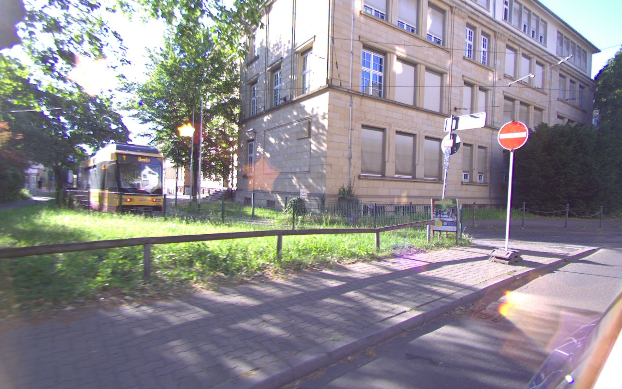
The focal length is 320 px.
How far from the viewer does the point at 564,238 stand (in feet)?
37.8

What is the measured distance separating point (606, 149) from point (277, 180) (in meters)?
19.5

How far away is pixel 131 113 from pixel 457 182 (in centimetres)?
2299

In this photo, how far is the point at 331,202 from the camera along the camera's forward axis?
15323 millimetres

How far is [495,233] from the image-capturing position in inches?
493

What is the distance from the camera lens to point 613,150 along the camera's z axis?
19.4 meters

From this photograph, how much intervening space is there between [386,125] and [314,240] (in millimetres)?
11673

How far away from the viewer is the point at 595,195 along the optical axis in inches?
802

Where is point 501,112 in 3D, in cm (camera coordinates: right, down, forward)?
(1432, -557, 2372)

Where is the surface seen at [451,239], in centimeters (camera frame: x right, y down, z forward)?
(412, 132, 915)

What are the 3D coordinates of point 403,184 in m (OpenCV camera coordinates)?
(5.42, -0.34, 18.14)

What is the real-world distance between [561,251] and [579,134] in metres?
16.5

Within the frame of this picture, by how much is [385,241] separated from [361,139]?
377 inches

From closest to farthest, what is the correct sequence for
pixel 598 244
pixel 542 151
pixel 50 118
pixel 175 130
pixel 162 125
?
1. pixel 598 244
2. pixel 542 151
3. pixel 162 125
4. pixel 175 130
5. pixel 50 118

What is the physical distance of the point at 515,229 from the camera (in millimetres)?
13479

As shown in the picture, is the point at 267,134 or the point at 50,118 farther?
the point at 50,118

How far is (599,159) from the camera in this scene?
62.3 feet

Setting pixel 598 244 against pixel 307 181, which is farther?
pixel 307 181

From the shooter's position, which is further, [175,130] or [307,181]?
[175,130]

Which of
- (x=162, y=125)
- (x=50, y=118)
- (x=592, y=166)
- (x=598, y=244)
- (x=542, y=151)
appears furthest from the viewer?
(x=50, y=118)

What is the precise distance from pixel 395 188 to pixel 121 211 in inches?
538

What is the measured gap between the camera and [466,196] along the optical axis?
70.7 ft

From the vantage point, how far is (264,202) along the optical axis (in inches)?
811
